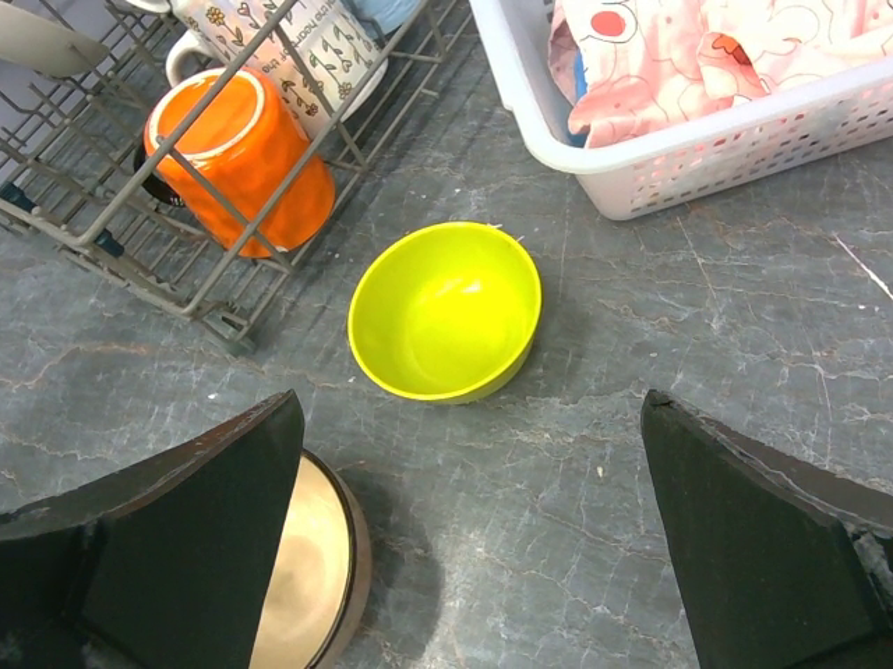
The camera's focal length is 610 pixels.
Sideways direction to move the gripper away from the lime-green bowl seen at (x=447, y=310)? Right
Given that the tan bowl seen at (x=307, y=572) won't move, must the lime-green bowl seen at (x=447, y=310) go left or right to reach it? Left
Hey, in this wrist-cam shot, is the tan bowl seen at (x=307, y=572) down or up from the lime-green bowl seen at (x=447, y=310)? Down
